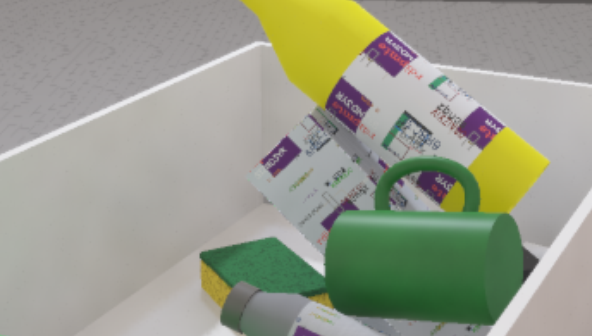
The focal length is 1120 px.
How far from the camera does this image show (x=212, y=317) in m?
0.93

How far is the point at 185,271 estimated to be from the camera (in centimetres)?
101.1

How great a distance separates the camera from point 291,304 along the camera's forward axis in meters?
0.68

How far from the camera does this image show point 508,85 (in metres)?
1.00

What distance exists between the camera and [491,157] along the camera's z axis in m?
0.77

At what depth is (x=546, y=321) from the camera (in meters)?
0.63
